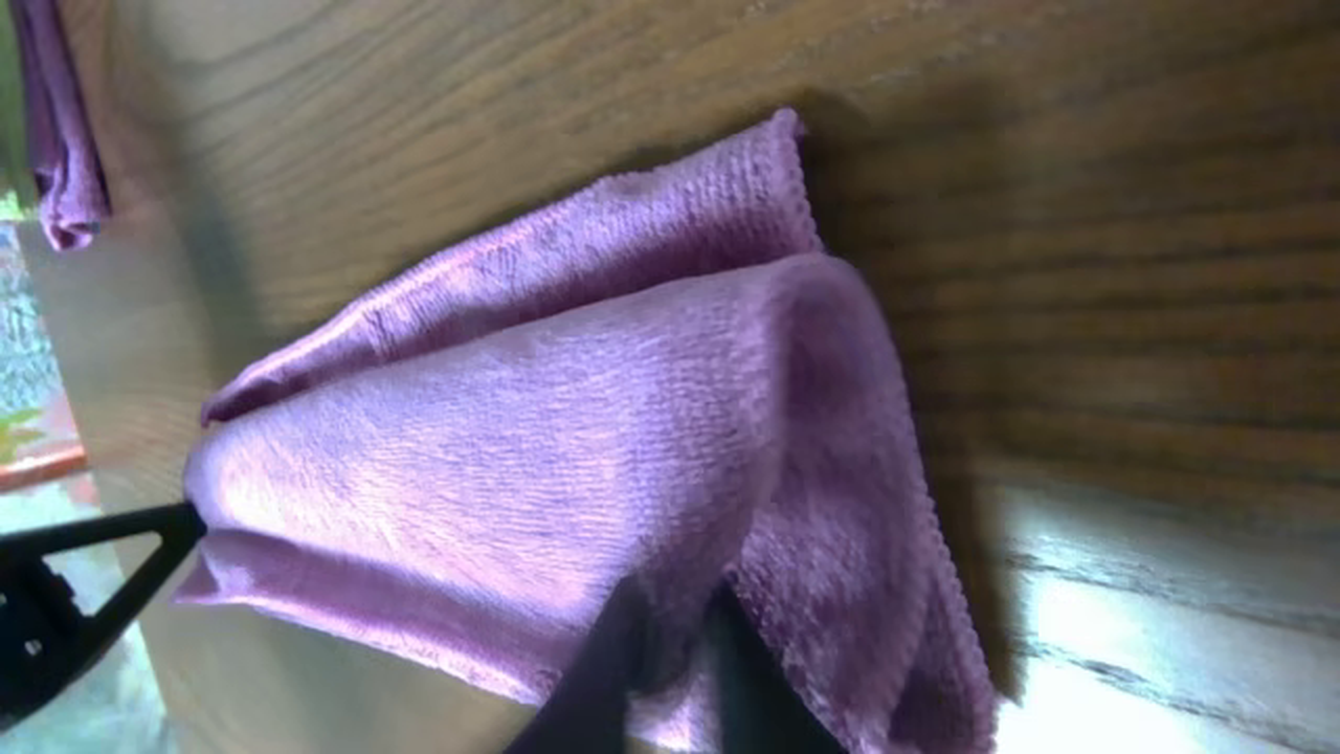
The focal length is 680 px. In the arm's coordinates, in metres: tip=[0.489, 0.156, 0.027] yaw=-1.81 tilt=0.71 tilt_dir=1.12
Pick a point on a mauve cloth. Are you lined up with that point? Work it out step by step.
Mauve cloth: pixel (597, 407)
Where the gripper would land, going straight down: (797, 524)
Gap right in the image ~ -0.025 m
Gap up in the image ~ 0.024 m
Image right, in the arm's axes = (cos(yaw), sin(yaw)) = (cos(-1.81), sin(-1.81)) = (-0.237, -0.972)
Image up, in the arm's axes = (-sin(yaw), cos(yaw)) = (0.972, -0.237)
Move = gap right * image right + gap up * image up = -0.025 * (-0.237, -0.972) + 0.024 * (0.972, -0.237) = (0.029, 0.019) m
Target = tip + move = (0.489, 0.156) + (0.029, 0.019) = (0.518, 0.175) m
Distance to move = sqrt(0.029**2 + 0.019**2) = 0.035 m
Lined up (within 0.02 m)? 0.035 >= 0.02, so no
